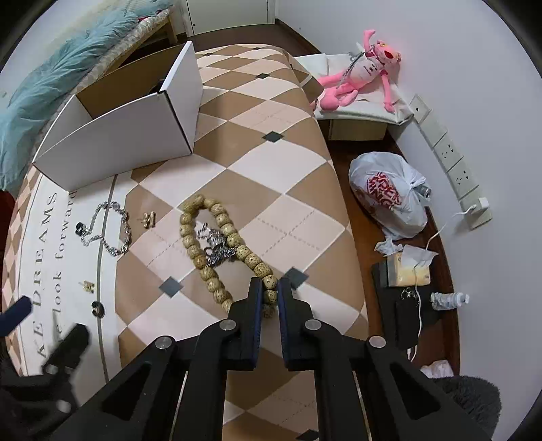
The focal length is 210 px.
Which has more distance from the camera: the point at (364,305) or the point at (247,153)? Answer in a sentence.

It would be the point at (247,153).

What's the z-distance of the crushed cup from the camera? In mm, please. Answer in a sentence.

I can't answer that: there isn't a crushed cup in the photo.

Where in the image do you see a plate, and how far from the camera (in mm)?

The camera can't see the plate from here.

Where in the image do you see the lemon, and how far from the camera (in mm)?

No lemon in view, so I can't say.

